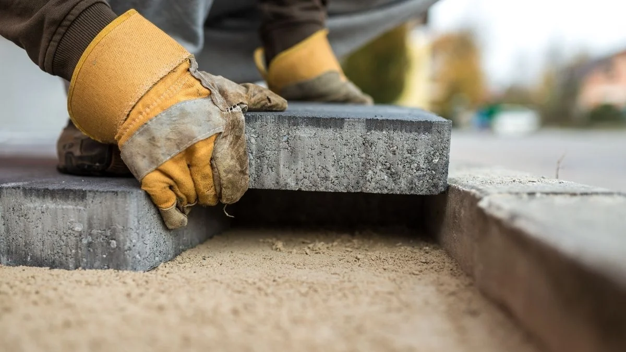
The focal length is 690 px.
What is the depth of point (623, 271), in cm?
45.9
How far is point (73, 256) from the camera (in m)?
0.655
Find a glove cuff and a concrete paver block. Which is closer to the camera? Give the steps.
Glove cuff: pixel (119, 74), depth ~ 63.4 cm
Concrete paver block: pixel (349, 149), depth ~ 69.8 cm
Depths: 63.4 < 69.8
Answer: glove cuff
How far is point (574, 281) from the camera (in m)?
0.487
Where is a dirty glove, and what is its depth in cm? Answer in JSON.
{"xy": [165, 117], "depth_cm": 63.0}
